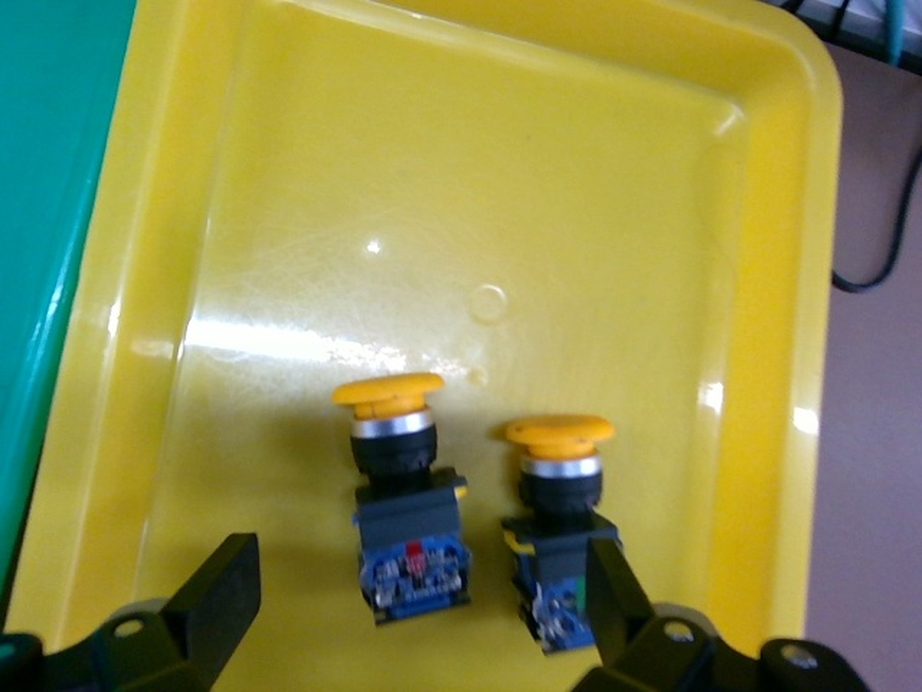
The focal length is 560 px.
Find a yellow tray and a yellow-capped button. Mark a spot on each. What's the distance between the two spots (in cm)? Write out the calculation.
Yellow tray: pixel (555, 205), depth ~ 23.0 cm
Yellow-capped button: pixel (395, 395), depth ~ 18.2 cm
Difference in the image plane ~ 9.6 cm
Depth difference = 23.0 - 18.2 = 4.8 cm
Straight-line distance = sqrt(difference in the image plane**2 + depth difference**2) = sqrt(9.6**2 + 4.8**2) = 10.7 cm
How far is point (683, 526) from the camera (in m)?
0.23
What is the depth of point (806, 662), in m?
0.09
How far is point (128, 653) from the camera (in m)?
0.10
